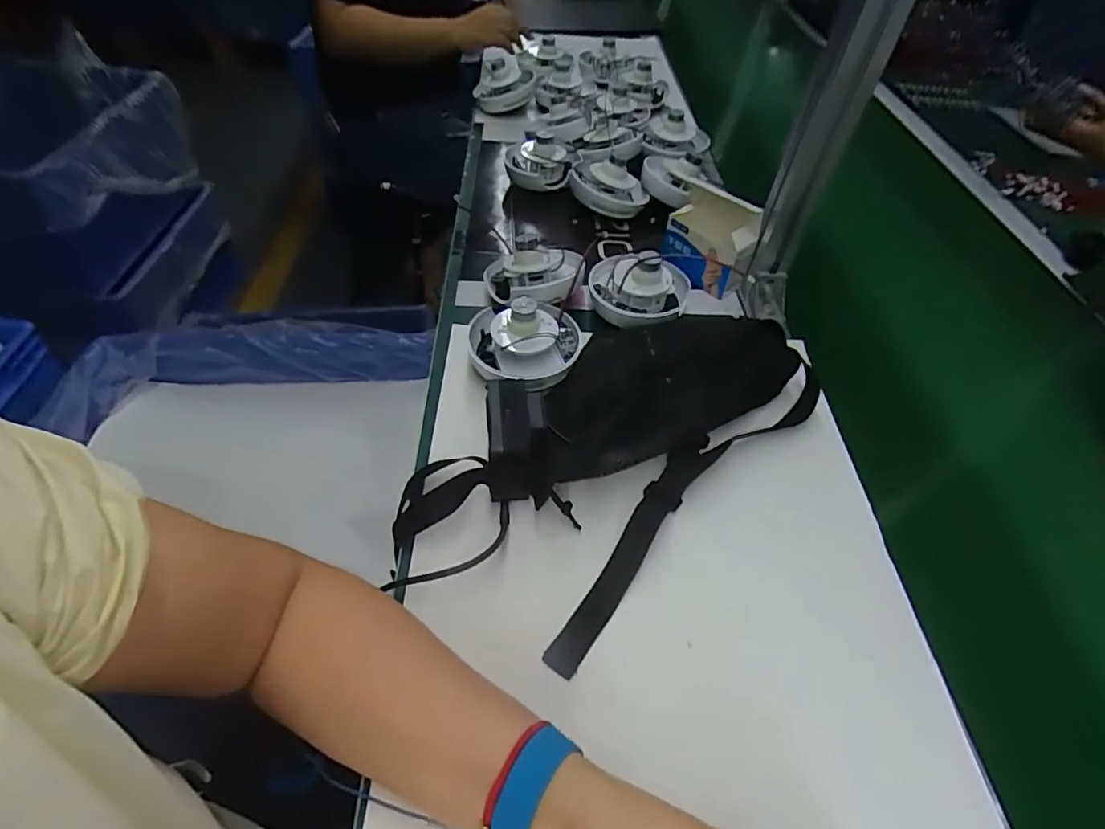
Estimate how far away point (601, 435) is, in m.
0.43
